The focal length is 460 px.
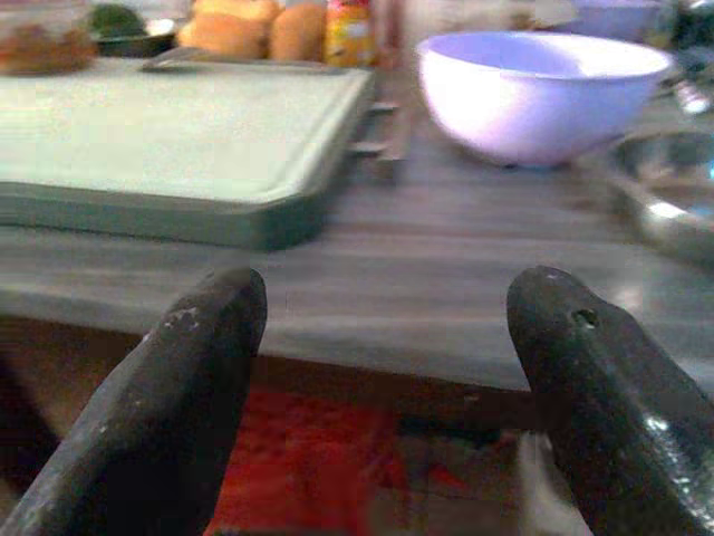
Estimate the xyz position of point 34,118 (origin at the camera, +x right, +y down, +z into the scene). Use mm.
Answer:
(-204, -92, 281)

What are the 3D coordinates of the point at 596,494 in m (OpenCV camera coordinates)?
(0.034, 0.033, 0.066)

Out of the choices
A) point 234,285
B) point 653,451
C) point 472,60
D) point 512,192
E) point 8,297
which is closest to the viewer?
point 653,451

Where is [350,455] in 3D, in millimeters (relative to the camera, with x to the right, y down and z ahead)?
(-9, 160, 387)

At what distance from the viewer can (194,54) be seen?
1.373 feet

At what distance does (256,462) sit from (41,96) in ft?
1.048

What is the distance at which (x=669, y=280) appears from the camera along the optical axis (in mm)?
188

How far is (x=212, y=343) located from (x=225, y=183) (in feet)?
0.499

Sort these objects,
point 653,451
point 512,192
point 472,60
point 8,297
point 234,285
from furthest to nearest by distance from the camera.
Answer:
point 472,60
point 512,192
point 8,297
point 234,285
point 653,451

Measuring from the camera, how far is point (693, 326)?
0.547ft

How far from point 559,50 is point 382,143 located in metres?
0.158

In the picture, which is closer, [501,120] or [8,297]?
[8,297]

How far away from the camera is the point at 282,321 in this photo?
0.556 feet

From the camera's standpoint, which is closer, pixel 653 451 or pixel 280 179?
pixel 653 451

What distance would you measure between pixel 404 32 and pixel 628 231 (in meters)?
0.283

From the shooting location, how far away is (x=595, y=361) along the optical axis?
0.068 metres

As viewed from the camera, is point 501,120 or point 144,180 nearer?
point 144,180

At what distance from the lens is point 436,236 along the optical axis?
21.4 cm

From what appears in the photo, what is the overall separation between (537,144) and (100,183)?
0.224 meters

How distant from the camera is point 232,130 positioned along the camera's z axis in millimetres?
271

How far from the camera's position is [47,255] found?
0.194m

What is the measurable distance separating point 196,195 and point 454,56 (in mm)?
208

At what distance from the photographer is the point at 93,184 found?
0.202 m
